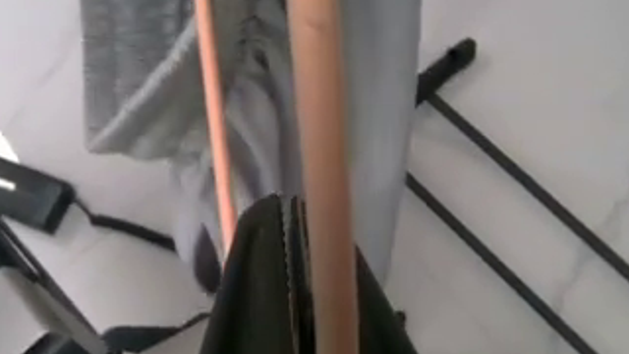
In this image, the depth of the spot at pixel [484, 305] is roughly 1.064 meters.
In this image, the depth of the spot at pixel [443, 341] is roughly 1.044 meters.
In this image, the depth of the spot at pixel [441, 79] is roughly 1.207 meters.
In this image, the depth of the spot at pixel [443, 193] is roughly 1.133 meters.
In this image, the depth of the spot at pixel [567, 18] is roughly 1.262 meters.
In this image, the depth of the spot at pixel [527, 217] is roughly 1.116 meters.
